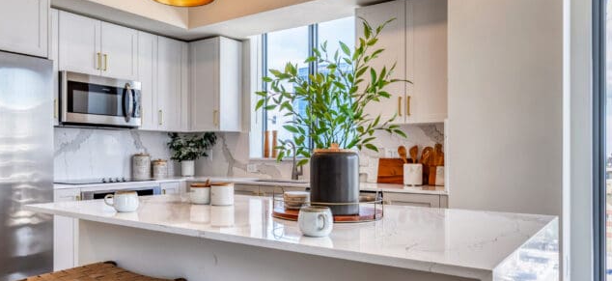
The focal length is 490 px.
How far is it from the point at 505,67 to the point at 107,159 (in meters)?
3.32

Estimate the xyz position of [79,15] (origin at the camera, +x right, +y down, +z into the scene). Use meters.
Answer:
(-1.80, -0.99, 3.79)

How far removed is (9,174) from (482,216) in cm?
270

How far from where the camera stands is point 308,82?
1.67 metres

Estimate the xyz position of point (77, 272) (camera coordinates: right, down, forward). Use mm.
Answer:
(-869, 504, 1791)

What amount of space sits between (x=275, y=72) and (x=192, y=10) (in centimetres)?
302

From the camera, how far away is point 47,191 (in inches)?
122

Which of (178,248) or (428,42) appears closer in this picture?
(178,248)

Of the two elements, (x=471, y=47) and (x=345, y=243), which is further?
(x=471, y=47)

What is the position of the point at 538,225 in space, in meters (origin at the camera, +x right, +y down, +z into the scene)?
(0.70, 0.26, 1.57)

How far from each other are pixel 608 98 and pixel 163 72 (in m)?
3.50

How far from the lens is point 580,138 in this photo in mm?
3342

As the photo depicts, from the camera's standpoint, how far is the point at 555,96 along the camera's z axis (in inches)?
109

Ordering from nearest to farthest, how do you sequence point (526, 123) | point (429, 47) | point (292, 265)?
point (292, 265)
point (526, 123)
point (429, 47)

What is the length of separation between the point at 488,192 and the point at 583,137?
891 mm

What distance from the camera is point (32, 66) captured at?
306 centimetres

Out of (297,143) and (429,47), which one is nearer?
(297,143)

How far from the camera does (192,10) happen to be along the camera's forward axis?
4378 millimetres

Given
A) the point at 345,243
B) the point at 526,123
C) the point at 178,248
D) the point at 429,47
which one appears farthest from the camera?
the point at 429,47

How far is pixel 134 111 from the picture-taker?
13.6ft

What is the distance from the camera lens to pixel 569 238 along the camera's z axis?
321cm

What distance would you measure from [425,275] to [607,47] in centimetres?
274

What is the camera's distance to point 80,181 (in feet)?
12.8
